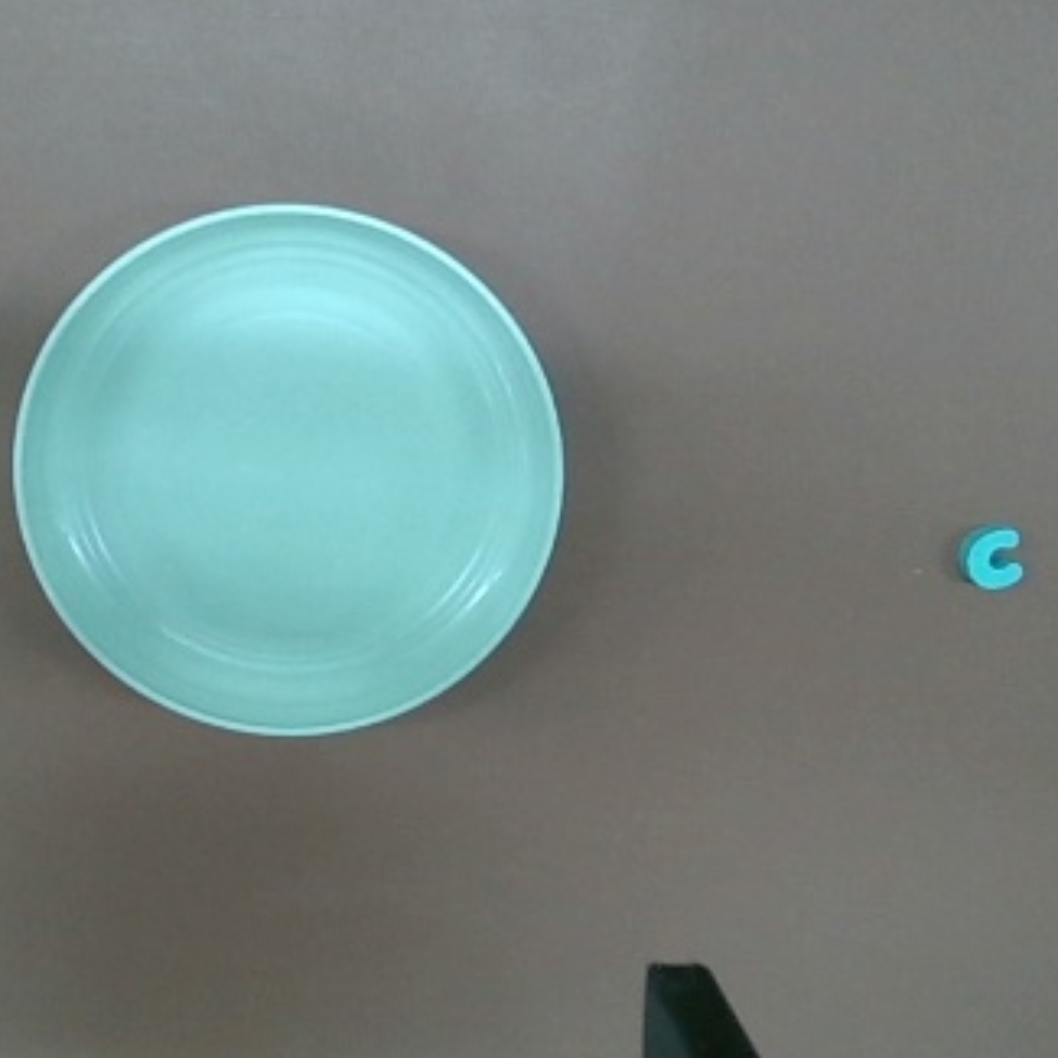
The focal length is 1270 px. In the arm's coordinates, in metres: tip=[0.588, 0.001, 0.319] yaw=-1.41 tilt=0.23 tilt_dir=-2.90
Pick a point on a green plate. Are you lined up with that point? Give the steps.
Green plate: pixel (291, 437)
Going straight down, the gripper lands at: (307, 419)
Error right in the image ≈ -0.006 m
Error up in the image ≈ -0.007 m
Image right, in the arm's axes = (cos(yaw), sin(yaw)) = (cos(-1.41), sin(-1.41)) = (0.160, -0.987)
Image up, in the arm's axes = (-sin(yaw), cos(yaw)) = (0.987, 0.160)
Move = error right * image right + error up * image up = -0.006 * (0.160, -0.987) + (-0.007) * (0.987, 0.160) = (-0.008, 0.005) m
Target = tip + move = (0.588, 0.001) + (-0.008, 0.005) = (0.580, 0.006) m
Distance to move = sqrt((-0.008)^2 + 0.005^2) = 0.009 m
Lined up (within 0.02 m)? 0.009 < 0.02, so yes
